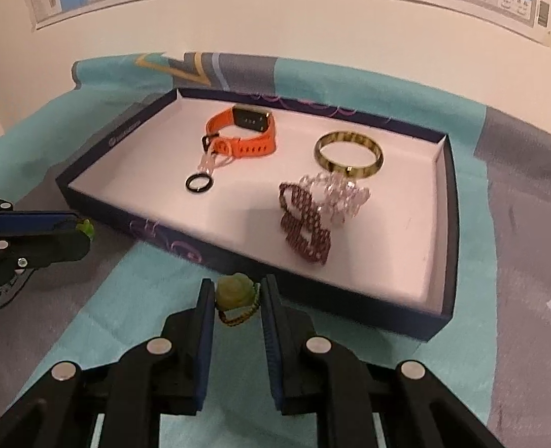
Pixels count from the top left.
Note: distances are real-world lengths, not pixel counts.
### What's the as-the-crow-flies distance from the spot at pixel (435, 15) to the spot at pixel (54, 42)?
roughly 28.5 inches

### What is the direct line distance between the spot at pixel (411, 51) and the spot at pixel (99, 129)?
roughly 14.8 inches

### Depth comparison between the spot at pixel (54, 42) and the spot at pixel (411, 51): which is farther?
the spot at pixel (54, 42)

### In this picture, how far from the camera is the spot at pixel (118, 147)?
roughly 10.5 inches

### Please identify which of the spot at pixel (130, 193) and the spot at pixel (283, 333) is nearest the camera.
the spot at pixel (283, 333)

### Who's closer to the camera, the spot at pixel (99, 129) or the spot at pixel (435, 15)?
the spot at pixel (435, 15)

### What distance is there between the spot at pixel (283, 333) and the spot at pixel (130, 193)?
roughly 8.0 inches

